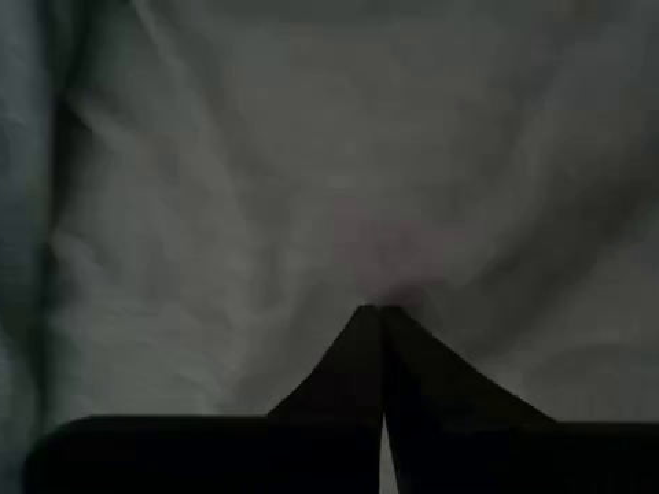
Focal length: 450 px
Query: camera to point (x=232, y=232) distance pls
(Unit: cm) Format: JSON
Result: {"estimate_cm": 14.2}
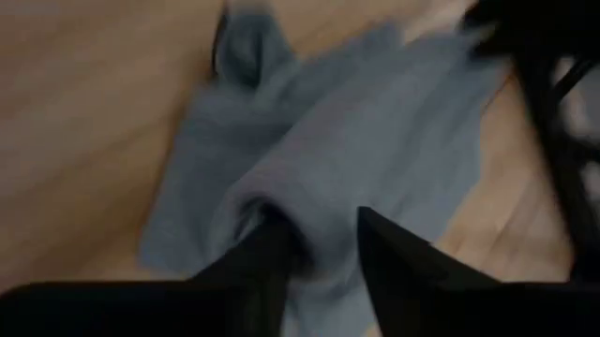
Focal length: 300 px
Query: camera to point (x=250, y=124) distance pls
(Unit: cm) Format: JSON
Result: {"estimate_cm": 18.3}
